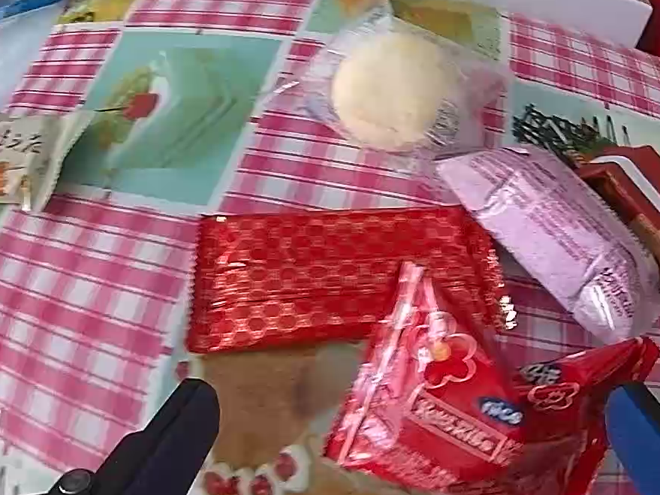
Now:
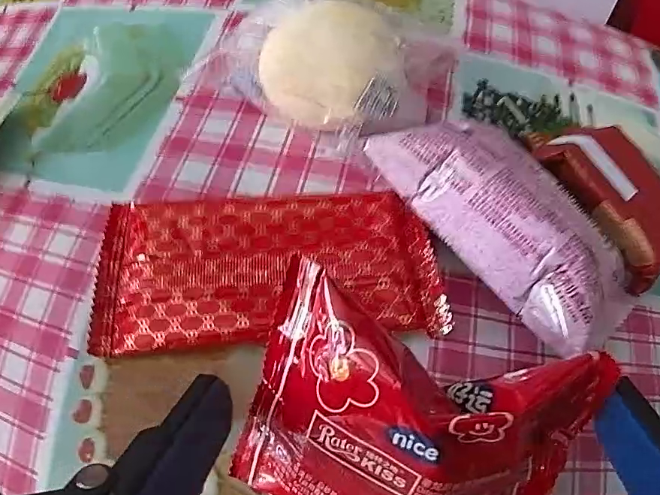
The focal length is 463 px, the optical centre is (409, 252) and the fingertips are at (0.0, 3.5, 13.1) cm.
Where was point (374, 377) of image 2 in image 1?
[470, 356]
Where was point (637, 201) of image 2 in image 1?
out of view
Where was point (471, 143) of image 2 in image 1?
[529, 164]
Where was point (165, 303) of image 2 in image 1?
[261, 304]
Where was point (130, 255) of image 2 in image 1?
[222, 261]
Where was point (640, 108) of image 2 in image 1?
out of view
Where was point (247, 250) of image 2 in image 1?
[334, 257]
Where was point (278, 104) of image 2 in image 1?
[351, 127]
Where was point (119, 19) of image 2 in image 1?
[186, 43]
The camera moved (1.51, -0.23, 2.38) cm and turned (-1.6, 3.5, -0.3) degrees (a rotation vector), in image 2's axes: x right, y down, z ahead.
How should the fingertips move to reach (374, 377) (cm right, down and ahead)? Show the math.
Same point in image 1: (470, 356)
Lens distortion: small
Without the rotation = (470, 356) rotated by (1.6, -3.5, 0.3) degrees = (441, 342)
Parallax in x = 441 − 374 = 67 px
Pixels from centre = 441 − 409 = 32 px
Depth = (focal length × move right − pixels from centre × move ahead) / parallax = (463 × 1.51 − 32 × 2.38) / 67 = (699.13 − 76.16) / 67 = 622.97 / 67 = 9.3 cm
Right of the camera = (x − centre x) × depth / focal length = (374 − 409) × 9.3 / 463 = -0.7 cm
Down from the camera = (y − centre y) × depth / focal length = (377 − 252) × 9.3 / 463 = 2.5 cm
Offset = (right, down, depth) − fingertips = (-0.7, 2.5, 9.3) − (0.0, 3.5, 13.1) = (-0.7, -1.0, -3.8) cm
Between the fingers? no
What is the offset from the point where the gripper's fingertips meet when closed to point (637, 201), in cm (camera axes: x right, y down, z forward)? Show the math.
Same point in image 1: out of view, so can't triangulate
Depth by eye ≈ 16.9 cm
Right of the camera ≈ 9.1 cm
Down from the camera ≈ -2.0 cm
Offset = (right, down, depth) − fingertips = (9.1, -2.0, 16.9) − (0.0, 3.5, 13.1) = (9.1, -5.5, 3.8) cm
Between the fingers? no
